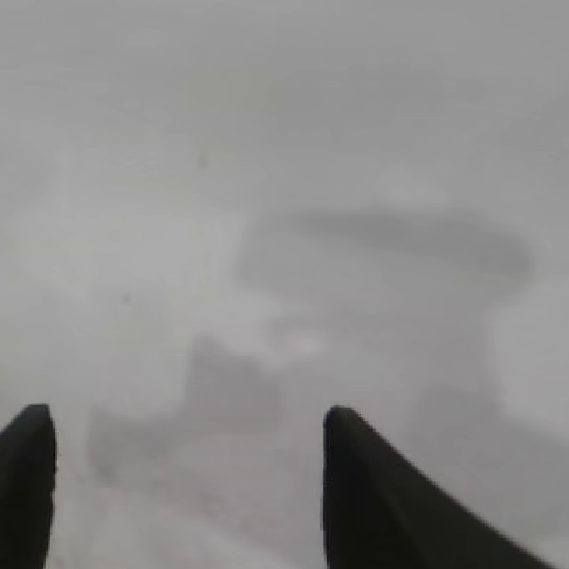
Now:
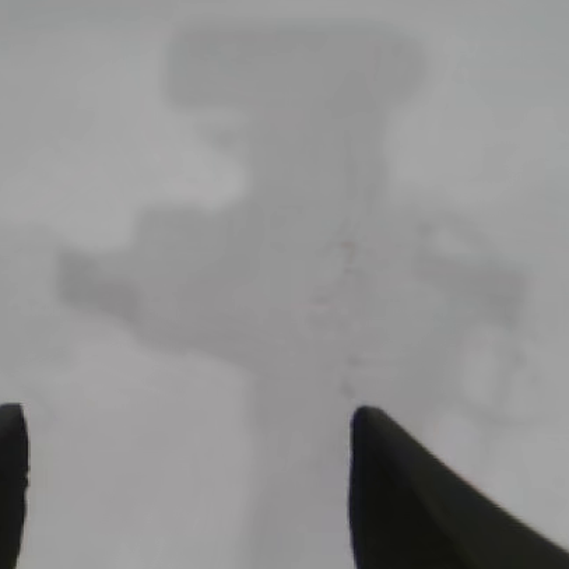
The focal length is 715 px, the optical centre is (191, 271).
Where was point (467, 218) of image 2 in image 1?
out of view
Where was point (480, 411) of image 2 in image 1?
out of view
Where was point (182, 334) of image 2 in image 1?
out of view
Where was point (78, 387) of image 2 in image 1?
out of view
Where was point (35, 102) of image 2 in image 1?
[564, 377]
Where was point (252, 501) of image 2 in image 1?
out of view
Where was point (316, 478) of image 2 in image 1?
out of view
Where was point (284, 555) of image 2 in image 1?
out of view
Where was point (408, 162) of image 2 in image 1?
out of view
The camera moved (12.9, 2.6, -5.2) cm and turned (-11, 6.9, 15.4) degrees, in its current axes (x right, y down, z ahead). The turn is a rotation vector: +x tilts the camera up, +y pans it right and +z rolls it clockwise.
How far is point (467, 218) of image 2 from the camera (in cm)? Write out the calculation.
In image 1: out of view, so can't triangulate
Depth by eye ≈ 24.3 cm
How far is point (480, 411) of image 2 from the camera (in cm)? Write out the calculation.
In image 1: out of view, so can't triangulate
Depth by eye ≈ 25.4 cm
